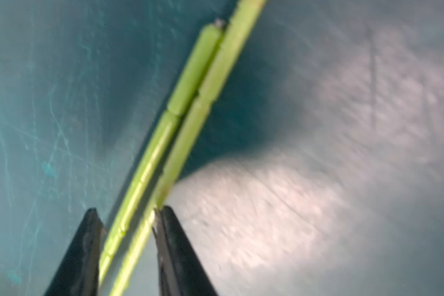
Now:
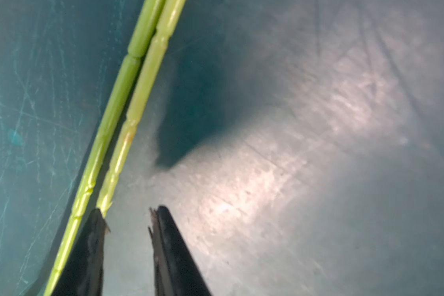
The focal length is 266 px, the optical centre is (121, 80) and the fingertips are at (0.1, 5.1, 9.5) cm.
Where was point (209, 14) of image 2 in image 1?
[251, 75]
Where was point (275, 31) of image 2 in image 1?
[324, 99]
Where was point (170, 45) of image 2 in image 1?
[212, 109]
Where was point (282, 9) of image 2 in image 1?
[333, 77]
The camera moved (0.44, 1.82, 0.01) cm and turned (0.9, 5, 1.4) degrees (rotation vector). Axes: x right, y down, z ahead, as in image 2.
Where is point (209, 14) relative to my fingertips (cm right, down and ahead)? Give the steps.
In image 1: (251, 75)
Lens distortion: small
Without the rotation = (251, 75) rotated by (-0.9, -5, -1.4) degrees = (223, 77)
Disparity in y = 77 - 14 = 63 px
Pixels from centre = 77 - 80 = -3 px
Depth = (focal length * move down - pixels from centre * move ahead) / disparity = (266 * 1.82 - (-3) * 0.01) / 63 = (484.12 - (-0.03)) / 63 = 484.15 / 63 = 7.7 cm
Right of the camera = (x - centre x) * depth / focal length = (209 - 121) * 7.7 / 266 = 2.5 cm
Down from the camera = (y - centre y) * depth / focal length = (14 - 80) * 7.7 / 266 = -1.9 cm
Offset = (right, down, depth) - fingertips = (2.5, -1.9, 7.7) - (0.1, 5.1, 9.5) = (2.4, -7.0, -1.8) cm
Is that point where the fingertips would close? no
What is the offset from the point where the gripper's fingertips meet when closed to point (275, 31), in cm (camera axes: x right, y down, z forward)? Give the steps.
In image 1: (324, 99)
Lens distortion: small
Without the rotation = (324, 99) rotated by (-0.9, -5, -1.4) degrees = (290, 98)
Disparity in y = 98 - 31 = 67 px
Pixels from centre = 98 - 80 = 18 px
Depth = (focal length * move down - pixels from centre * move ahead) / disparity = (266 * 1.82 - 18 * 0.01) / 67 = (484.12 - 0.18) / 67 = 483.94 / 67 = 7.2 cm
Right of the camera = (x - centre x) * depth / focal length = (275 - 121) * 7.2 / 266 = 4.2 cm
Down from the camera = (y - centre y) * depth / focal length = (31 - 80) * 7.2 / 266 = -1.3 cm
Offset = (right, down, depth) - fingertips = (4.2, -1.3, 7.2) - (0.1, 5.1, 9.5) = (4.1, -6.4, -2.3) cm
Is that point where the fingertips would close? no
